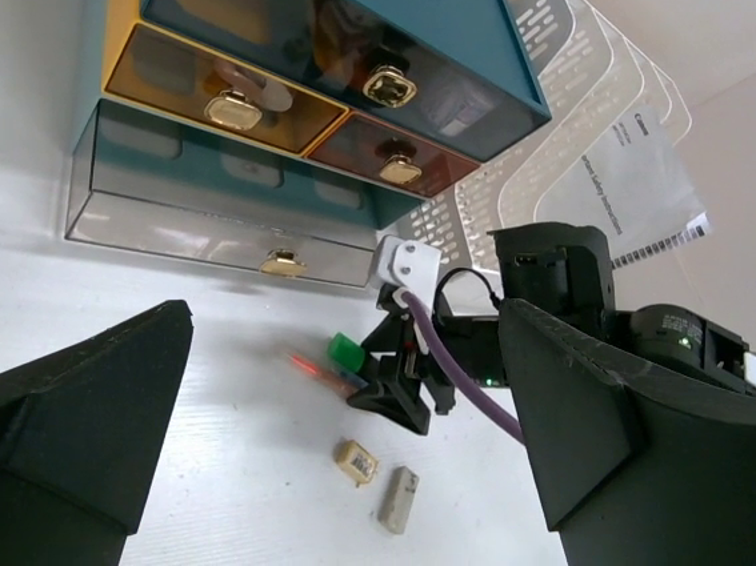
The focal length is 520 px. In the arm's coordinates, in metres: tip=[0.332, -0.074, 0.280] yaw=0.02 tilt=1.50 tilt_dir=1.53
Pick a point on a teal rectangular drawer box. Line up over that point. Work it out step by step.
Teal rectangular drawer box: at (386, 19)
Where the gripper would land: (85, 469)
Gap right in the picture ≈ 0.056 m
Gap up in the picture ≈ 0.243 m
Picture right, in the arm's axes = (cos(yaw), sin(yaw)) = (cos(0.02), sin(0.02)) = (1.000, 0.020)
Picture up, in the arm's axes = (-sin(yaw), cos(yaw)) = (-0.020, 1.000)
Move = gap right * picture right + gap up * picture up = 0.056 * (1.000, 0.020) + 0.243 * (-0.020, 1.000) = (0.051, 0.244) m
New position = tip + move = (0.332, -0.074) + (0.051, 0.244) = (0.383, 0.170) m
Distance to move = sqrt(0.051^2 + 0.244^2) = 0.249 m
Lined up already (within 0.02 m)? 0.249 >= 0.02, so no
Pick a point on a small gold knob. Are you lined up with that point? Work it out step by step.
Small gold knob: at (282, 263)
Where the gripper would land: (85, 469)
Gap right in the picture ≈ 0.097 m
Gap up in the picture ≈ 0.167 m
Picture right, in the arm's axes = (cos(yaw), sin(yaw)) = (cos(0.02), sin(0.02)) = (1.000, 0.020)
Picture up, in the arm's axes = (-sin(yaw), cos(yaw)) = (-0.020, 1.000)
Move = gap right * picture right + gap up * picture up = 0.097 * (1.000, 0.020) + 0.167 * (-0.020, 1.000) = (0.094, 0.169) m
New position = tip + move = (0.332, -0.074) + (0.094, 0.169) = (0.426, 0.095) m
Distance to move = sqrt(0.094^2 + 0.169^2) = 0.193 m
Lined up (within 0.02 m)? 0.193 >= 0.02, so no
